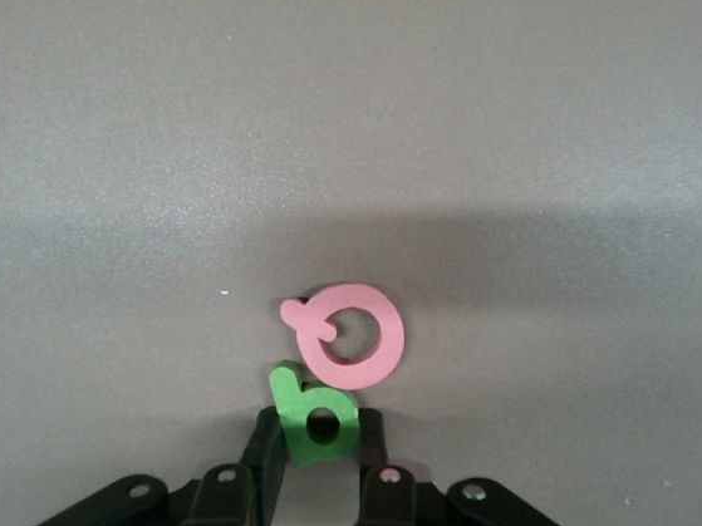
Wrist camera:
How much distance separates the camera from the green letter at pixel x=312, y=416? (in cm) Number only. 15.5
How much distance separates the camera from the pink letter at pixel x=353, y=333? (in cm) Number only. 15.5
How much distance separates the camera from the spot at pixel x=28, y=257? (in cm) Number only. 15.5
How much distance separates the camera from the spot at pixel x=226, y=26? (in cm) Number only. 14.9
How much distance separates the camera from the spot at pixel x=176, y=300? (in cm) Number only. 15.6
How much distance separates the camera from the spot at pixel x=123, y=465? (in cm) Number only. 16.0
